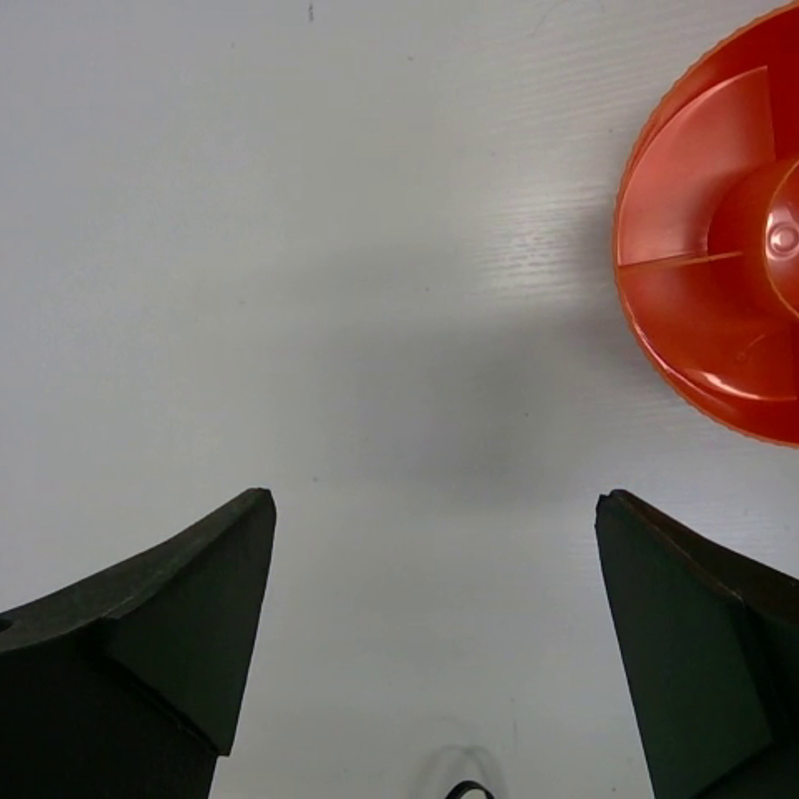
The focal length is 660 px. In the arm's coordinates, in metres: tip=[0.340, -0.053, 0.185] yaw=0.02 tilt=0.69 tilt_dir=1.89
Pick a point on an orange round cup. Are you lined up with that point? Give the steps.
Orange round cup: pixel (791, 212)
Spot straight below the gripper: (528, 372)
Offset right in the picture ≈ 0.113 m
Offset up in the picture ≈ 0.076 m
Picture right, in the arm's axes = (cos(yaw), sin(yaw)) = (cos(0.02), sin(0.02)) = (1.000, 0.020)
Picture up, in the arm's axes = (-sin(yaw), cos(yaw)) = (-0.020, 1.000)
Move = offset right × picture right + offset up × picture up = 0.113 × (1.000, 0.020) + 0.076 × (-0.020, 1.000) = (0.111, 0.078) m
Goal = tip + move = (0.340, -0.053) + (0.111, 0.078) = (0.451, 0.025) m
Distance to move = √(0.111² + 0.078²) = 0.136 m
Lined up (within 0.02 m)? 0.136 ≥ 0.02, so no
